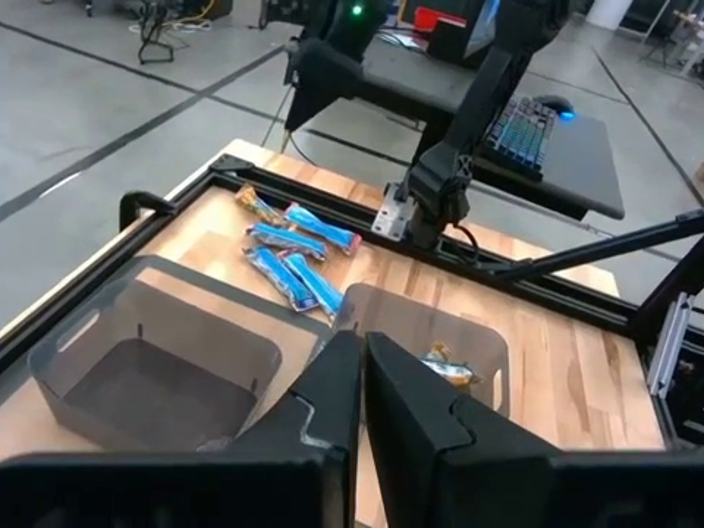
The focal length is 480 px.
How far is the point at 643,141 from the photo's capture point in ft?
13.627

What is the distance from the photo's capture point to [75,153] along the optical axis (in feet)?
7.284

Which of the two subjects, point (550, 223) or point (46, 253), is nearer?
point (46, 253)

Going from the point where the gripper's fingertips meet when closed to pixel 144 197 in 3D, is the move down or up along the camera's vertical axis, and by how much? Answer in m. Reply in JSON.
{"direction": "up", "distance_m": 0.116}

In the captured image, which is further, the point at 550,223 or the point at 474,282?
the point at 550,223

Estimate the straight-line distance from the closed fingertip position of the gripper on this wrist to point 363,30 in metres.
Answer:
0.413

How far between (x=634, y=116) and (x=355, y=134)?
120.44 inches

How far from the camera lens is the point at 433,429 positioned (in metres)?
0.064

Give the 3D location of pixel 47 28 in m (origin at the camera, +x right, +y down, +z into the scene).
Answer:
(-2.198, -1.702, 3.262)

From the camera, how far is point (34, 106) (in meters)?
2.450

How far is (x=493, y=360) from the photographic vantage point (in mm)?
564

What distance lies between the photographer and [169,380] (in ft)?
1.608

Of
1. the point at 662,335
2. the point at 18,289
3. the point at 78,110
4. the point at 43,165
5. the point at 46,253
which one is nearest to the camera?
the point at 662,335

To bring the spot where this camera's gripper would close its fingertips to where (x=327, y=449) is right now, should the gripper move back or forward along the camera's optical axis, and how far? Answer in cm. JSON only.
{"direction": "back", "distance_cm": 5.2}

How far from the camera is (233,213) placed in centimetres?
74.6

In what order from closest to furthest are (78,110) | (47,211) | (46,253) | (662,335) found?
1. (662,335)
2. (46,253)
3. (47,211)
4. (78,110)

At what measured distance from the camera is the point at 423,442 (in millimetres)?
64

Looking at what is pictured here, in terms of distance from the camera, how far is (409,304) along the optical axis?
58.7 centimetres

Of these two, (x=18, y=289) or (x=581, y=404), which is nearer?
(x=581, y=404)

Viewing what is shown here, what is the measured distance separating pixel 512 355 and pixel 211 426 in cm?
41.0

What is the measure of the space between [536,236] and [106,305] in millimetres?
2406

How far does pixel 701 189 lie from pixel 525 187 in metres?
3.410

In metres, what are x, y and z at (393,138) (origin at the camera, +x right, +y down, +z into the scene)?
(0.276, -0.846, 3.244)

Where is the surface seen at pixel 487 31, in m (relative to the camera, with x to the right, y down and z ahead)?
(0.303, -0.522, 1.089)

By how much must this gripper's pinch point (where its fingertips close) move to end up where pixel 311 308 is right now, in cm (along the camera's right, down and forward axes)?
(-5.6, 3.9, 51.9)

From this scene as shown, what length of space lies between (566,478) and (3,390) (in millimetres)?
542

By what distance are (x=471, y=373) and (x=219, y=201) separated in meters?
0.465
